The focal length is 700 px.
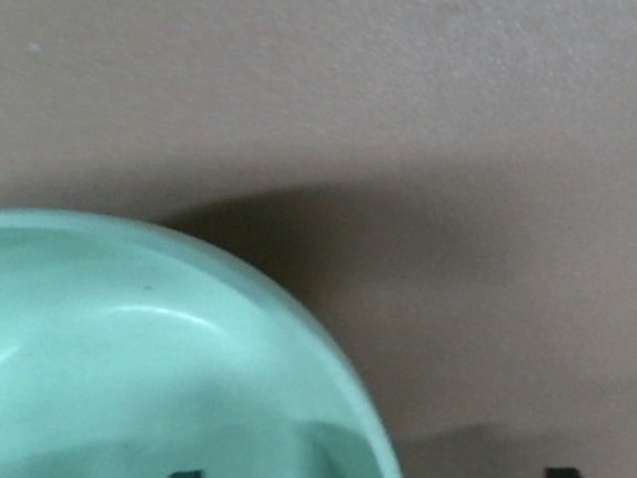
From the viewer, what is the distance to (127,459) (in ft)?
0.595

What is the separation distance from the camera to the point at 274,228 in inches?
6.66

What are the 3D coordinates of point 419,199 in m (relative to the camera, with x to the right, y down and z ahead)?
(0.024, -0.009, 0.163)

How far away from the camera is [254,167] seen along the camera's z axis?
0.545ft

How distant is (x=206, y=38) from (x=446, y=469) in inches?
4.75

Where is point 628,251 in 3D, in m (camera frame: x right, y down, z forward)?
(0.075, 0.003, 0.160)

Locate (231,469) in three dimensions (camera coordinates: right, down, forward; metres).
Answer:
(-0.021, 0.058, 0.179)

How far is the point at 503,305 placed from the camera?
0.165 metres

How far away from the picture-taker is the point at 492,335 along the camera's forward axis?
0.167 meters

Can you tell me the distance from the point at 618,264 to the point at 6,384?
151 millimetres

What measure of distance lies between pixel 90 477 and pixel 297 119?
0.340 feet

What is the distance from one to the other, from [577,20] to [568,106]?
0.019 meters

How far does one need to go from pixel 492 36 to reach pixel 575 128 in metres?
0.029

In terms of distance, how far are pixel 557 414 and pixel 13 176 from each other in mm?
143

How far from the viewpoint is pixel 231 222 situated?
0.170 metres

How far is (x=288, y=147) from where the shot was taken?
0.539 feet

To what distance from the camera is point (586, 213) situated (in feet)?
0.522

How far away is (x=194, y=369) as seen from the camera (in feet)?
0.576
